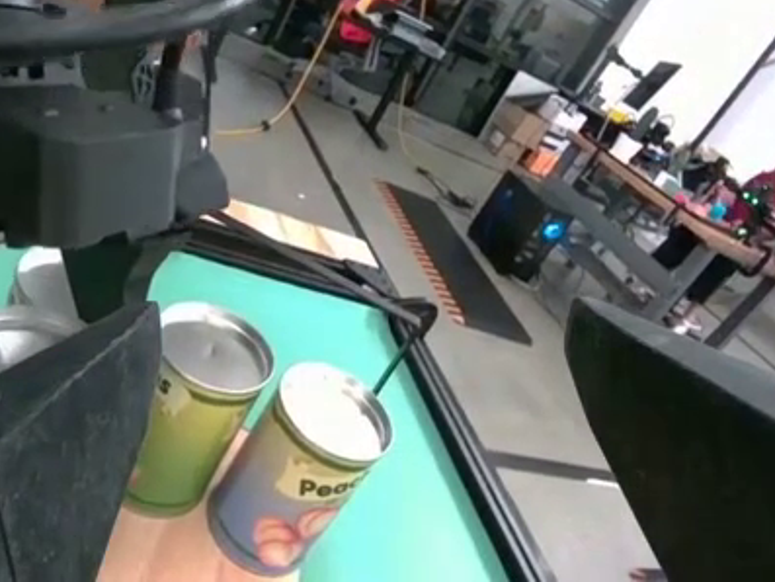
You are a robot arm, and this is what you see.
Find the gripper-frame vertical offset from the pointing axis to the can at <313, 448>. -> down by 0.155m
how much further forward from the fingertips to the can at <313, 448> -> 0.159m
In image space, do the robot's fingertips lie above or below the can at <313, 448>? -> above
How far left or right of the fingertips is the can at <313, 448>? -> left by 0.016m
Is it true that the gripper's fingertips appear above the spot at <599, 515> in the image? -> yes
